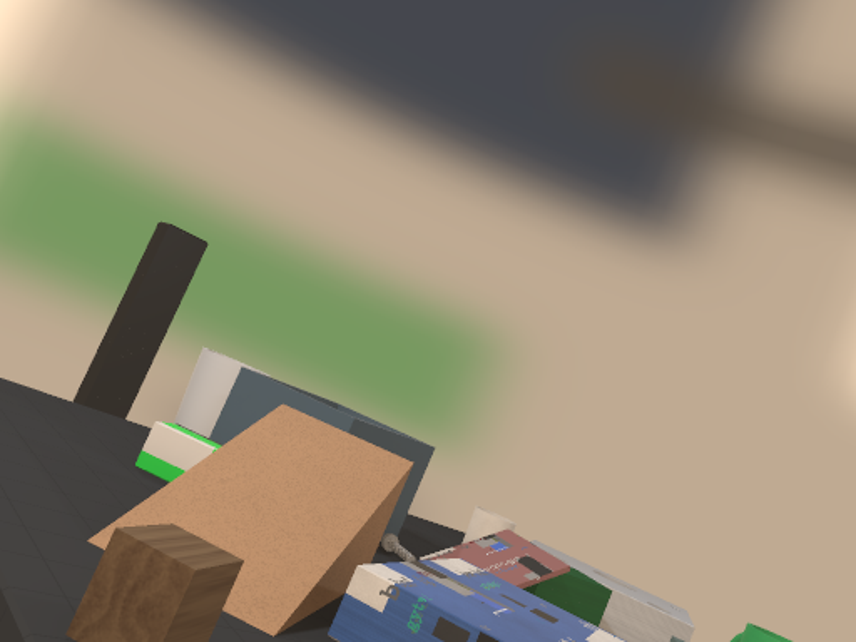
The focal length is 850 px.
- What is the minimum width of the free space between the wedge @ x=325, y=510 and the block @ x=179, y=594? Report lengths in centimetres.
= 7
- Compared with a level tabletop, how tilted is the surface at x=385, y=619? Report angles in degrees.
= 90
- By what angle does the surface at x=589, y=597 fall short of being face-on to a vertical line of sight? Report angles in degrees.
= 90
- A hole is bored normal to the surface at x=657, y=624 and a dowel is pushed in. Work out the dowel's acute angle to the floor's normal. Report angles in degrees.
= 90
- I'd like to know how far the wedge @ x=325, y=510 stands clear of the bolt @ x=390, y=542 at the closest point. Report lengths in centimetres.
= 13
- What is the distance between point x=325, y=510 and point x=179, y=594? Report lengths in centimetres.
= 22
